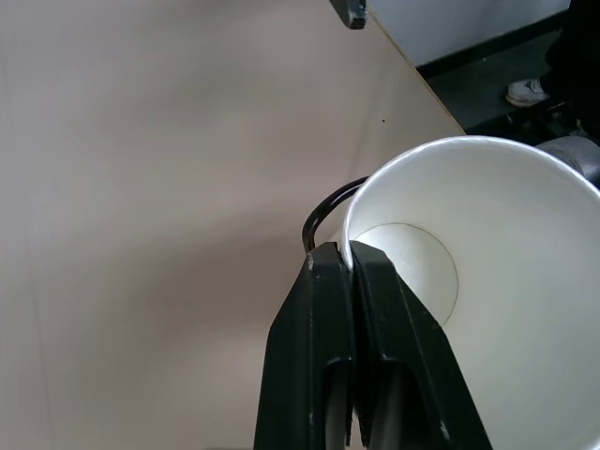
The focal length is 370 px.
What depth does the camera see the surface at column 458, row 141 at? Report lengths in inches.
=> 3.3
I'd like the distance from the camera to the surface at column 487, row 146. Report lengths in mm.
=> 85
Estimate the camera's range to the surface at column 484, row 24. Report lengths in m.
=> 1.044
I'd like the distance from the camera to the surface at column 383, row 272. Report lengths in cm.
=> 7.4
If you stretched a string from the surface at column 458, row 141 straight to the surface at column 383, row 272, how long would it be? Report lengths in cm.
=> 3.6
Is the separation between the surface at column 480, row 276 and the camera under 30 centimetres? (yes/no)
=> Yes
